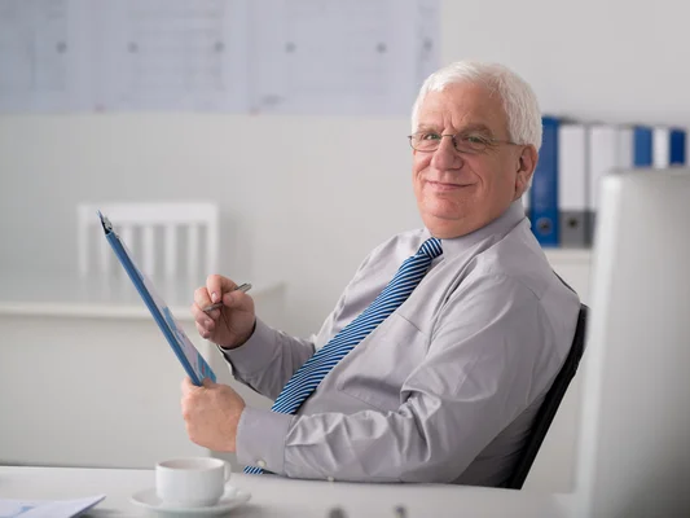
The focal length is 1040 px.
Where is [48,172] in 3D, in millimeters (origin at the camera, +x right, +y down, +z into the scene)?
(-1162, -338, 4087)

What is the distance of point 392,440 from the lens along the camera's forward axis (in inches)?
53.1

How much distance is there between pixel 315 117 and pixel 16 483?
2779mm

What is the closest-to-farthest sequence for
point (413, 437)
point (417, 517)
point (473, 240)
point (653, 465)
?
1. point (653, 465)
2. point (417, 517)
3. point (413, 437)
4. point (473, 240)

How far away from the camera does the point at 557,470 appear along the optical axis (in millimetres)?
3283

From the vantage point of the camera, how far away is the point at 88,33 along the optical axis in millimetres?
4010

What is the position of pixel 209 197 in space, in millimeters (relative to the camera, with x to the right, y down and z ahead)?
(-522, -236, 4005)

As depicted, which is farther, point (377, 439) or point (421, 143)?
point (421, 143)

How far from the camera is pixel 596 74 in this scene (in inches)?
147

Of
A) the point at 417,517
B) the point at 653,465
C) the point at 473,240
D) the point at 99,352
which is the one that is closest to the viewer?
the point at 653,465

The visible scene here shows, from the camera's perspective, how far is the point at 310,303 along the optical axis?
3954 mm

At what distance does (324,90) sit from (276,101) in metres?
0.19

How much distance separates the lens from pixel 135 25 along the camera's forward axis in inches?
157

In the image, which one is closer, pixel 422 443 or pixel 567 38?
pixel 422 443

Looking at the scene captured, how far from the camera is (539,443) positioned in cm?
151

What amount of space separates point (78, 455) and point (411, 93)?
1.83 metres

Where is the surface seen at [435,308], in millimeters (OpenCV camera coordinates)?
(136, 75, 1562)

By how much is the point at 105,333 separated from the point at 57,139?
1.53m

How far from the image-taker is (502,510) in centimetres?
119

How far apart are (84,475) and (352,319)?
2.17ft

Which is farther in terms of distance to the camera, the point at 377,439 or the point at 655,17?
the point at 655,17

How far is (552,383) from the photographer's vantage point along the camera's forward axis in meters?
1.50

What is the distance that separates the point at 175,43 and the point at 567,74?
1.47 metres
